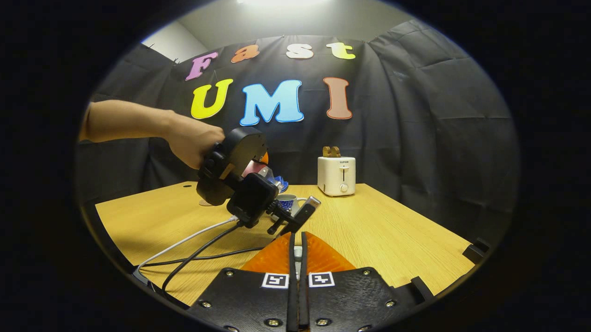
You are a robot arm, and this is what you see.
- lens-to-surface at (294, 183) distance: 78.2 centimetres.
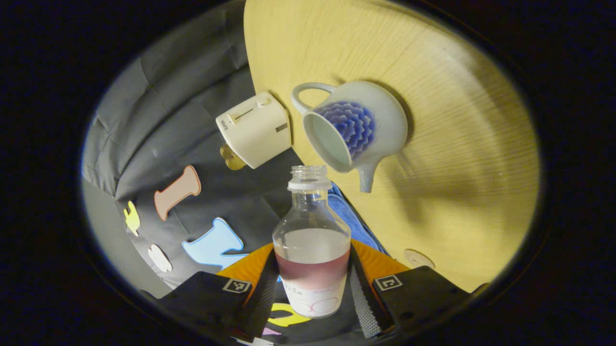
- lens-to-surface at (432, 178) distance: 12.2 centimetres.
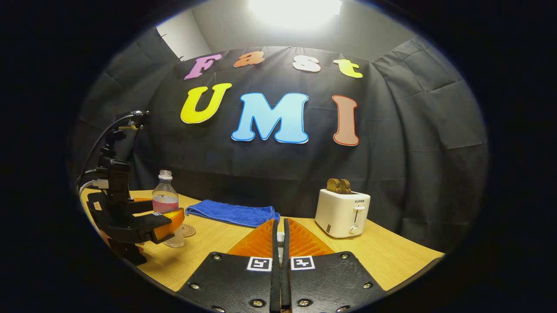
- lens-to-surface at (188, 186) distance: 59.3 centimetres.
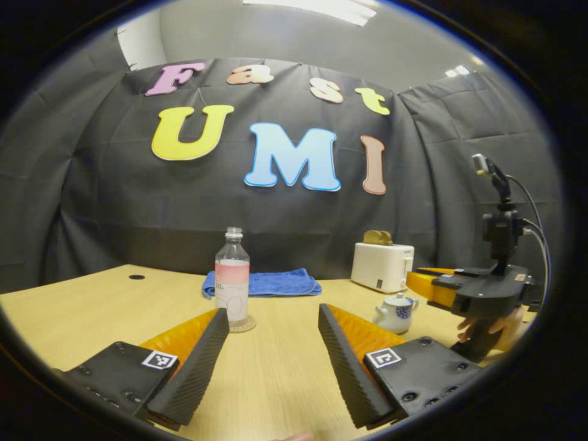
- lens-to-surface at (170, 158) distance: 63.5 centimetres.
